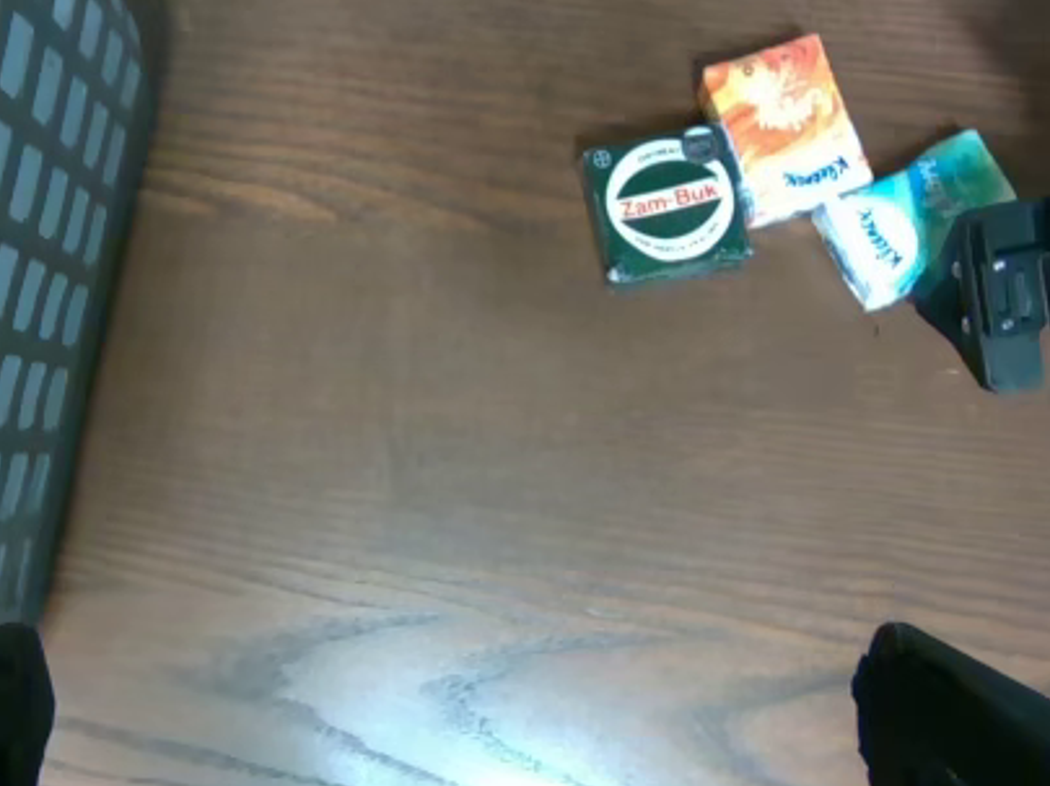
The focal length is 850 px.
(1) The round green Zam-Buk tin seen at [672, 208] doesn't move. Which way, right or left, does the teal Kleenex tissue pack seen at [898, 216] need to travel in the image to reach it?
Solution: left
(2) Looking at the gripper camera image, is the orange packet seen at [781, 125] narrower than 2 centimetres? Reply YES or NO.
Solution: NO
